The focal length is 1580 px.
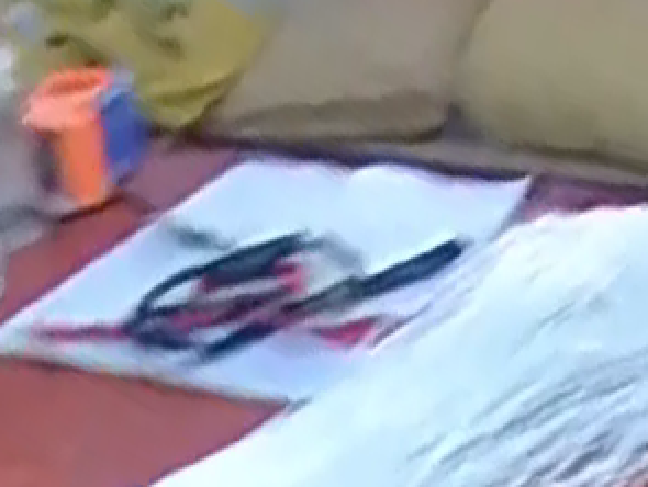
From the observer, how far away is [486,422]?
2.328 feet

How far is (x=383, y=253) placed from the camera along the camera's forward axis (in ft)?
3.533

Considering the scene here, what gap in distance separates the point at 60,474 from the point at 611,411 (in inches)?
9.83

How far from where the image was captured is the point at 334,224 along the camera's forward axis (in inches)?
42.26

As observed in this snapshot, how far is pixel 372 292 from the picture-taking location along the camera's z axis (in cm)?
85.5

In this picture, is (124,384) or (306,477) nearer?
(306,477)

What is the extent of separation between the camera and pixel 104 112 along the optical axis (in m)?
1.028

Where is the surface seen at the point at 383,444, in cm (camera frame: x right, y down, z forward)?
(2.6, 8.8, 69.0)

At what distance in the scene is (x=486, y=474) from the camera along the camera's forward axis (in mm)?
676

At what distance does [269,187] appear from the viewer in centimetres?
106.2

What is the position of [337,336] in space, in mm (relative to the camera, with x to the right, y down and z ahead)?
(7, 47, 800)

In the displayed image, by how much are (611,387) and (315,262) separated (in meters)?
0.206

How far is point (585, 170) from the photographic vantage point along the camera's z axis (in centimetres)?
259.6

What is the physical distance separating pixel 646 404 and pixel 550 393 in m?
0.046

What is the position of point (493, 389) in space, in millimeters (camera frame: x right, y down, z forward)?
(80, 69, 736)

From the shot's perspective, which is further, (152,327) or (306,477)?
(152,327)

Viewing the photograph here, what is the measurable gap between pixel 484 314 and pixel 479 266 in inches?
2.02

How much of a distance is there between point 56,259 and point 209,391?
21.0cm

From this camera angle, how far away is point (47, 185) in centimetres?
98.6

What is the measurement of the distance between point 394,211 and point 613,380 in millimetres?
345
